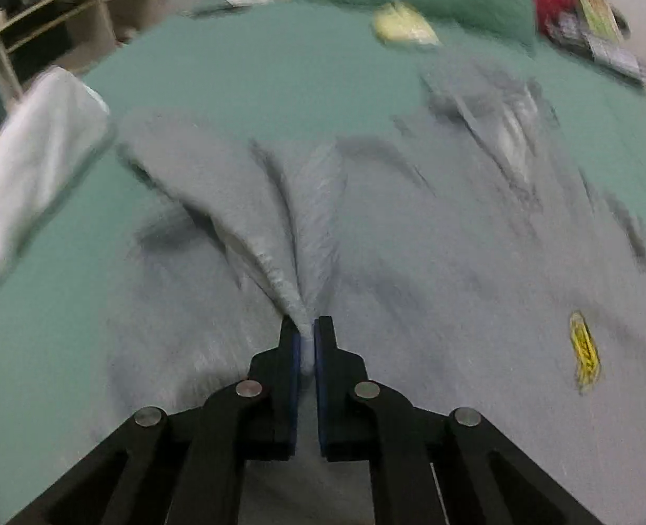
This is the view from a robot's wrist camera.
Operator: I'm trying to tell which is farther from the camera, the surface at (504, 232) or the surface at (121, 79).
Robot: The surface at (121, 79)
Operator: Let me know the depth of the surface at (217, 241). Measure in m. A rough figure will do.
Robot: 0.20 m
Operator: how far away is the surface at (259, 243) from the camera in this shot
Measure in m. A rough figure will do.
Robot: 0.16 m
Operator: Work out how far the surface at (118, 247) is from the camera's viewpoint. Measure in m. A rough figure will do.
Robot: 0.21 m
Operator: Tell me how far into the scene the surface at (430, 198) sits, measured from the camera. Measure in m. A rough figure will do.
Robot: 0.23 m
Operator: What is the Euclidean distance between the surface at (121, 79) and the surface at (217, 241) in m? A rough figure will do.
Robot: 0.47 m
